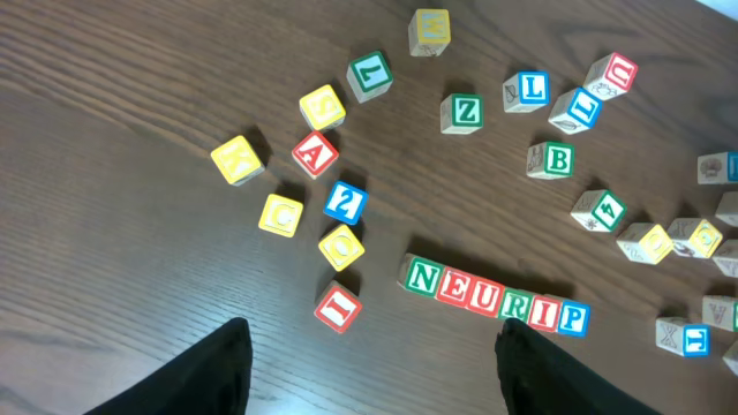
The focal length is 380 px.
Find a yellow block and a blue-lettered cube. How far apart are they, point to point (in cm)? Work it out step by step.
Yellow block: pixel (283, 209), depth ~ 30.9 cm
Blue-lettered cube: pixel (526, 93), depth ~ 34.5 cm
Offset across the image ~ 24.1 cm
Depth offset = 34.5 - 30.9 = 3.6 cm
Total distance = sqrt(offset across the image**2 + depth offset**2) = sqrt(24.1**2 + 3.6**2) = 24.4 cm
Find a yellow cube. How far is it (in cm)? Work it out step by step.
Pixel: (341, 248)
Opposite edges: (330, 233), (352, 262)
Size in pixels = sqrt((352 - 330)**2 + (262 - 233)**2) = 36 px
True size ~ 3.1 cm
Distance = focal length * true size / size in pixels = 380 * 3.1 / 36 = 32.7 cm
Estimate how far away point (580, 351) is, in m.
0.383
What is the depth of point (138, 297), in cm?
31.9
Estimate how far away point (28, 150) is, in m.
0.308
